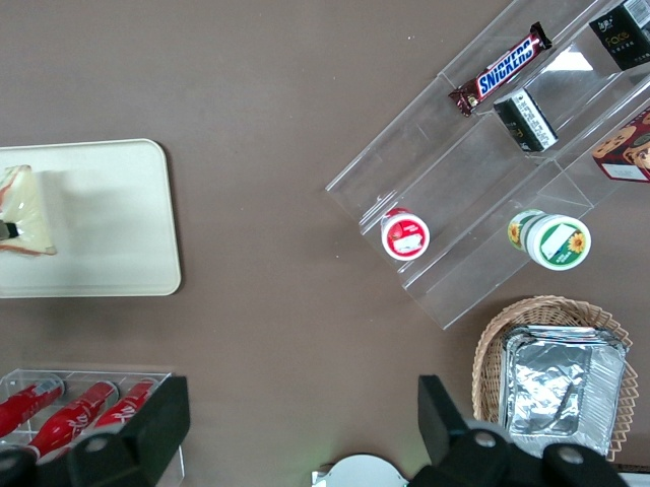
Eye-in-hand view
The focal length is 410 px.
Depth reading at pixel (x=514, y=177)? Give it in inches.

approx. 22.6 inches

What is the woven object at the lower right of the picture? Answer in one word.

Basket

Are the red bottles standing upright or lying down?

The red bottles are lying down.

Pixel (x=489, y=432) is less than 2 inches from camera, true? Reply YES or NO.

NO

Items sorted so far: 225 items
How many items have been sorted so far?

So far, 225 items have been sorted.

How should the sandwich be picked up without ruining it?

Grip it gently by its packaged sides, since squeezing hard could crush the soft bread.

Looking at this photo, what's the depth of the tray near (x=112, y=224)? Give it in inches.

approx. 25.1 inches

